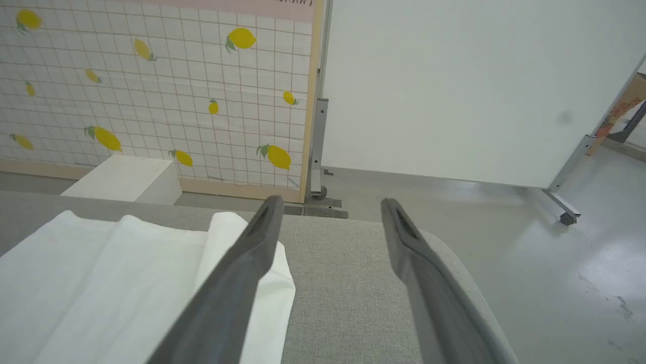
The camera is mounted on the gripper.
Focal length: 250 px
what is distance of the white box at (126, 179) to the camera 77.9 cm.
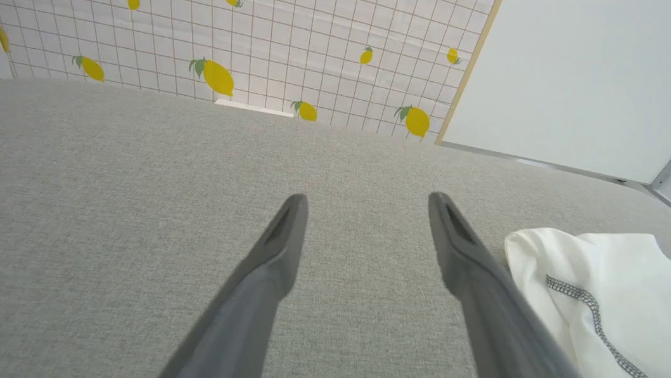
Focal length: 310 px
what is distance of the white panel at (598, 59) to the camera 97.6 cm.
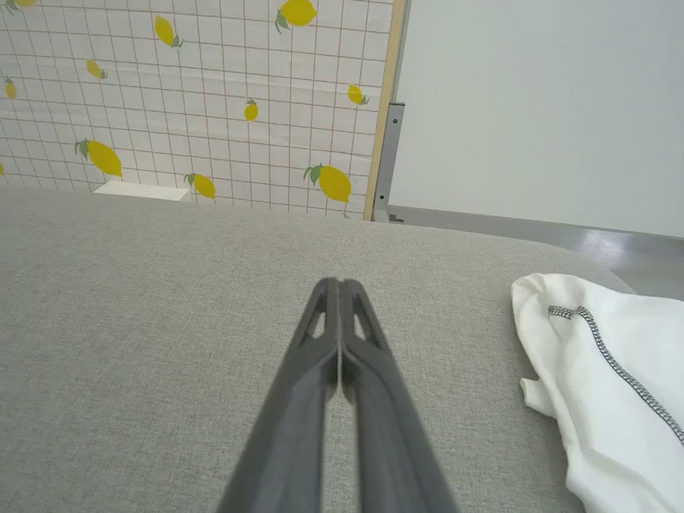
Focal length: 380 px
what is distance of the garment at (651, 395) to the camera 25.1 cm.
